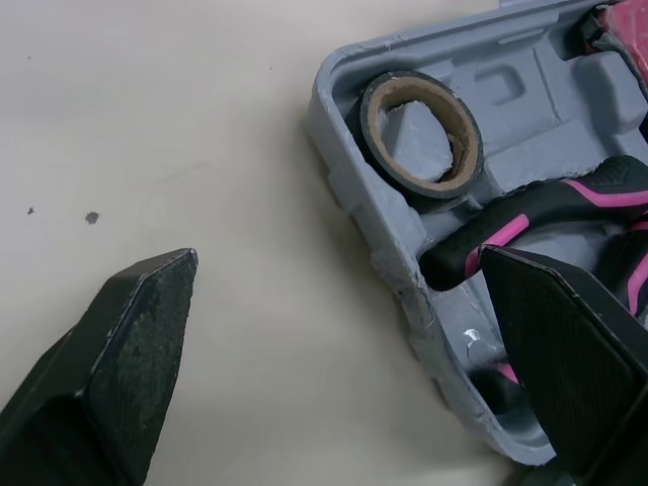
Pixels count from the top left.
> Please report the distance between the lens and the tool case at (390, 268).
Approximately 10.7 cm.
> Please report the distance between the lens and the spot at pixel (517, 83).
Approximately 14.8 cm.
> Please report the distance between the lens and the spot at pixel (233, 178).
Approximately 11.1 cm.
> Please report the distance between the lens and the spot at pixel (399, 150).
Approximately 11.2 cm.
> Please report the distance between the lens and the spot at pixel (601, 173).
Approximately 13.7 cm.
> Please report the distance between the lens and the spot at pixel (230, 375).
Approximately 10.1 cm.
